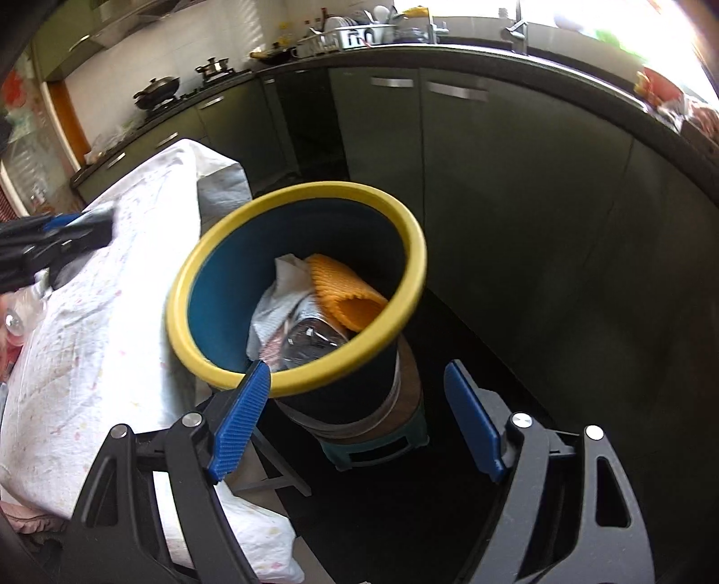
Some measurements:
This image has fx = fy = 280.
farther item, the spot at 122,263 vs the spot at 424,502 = the spot at 424,502
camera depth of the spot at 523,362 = 60.6 centimeters
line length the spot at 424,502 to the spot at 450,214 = 73.4 centimeters
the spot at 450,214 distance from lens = 58.7 centimeters
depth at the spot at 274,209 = 29.5 centimeters
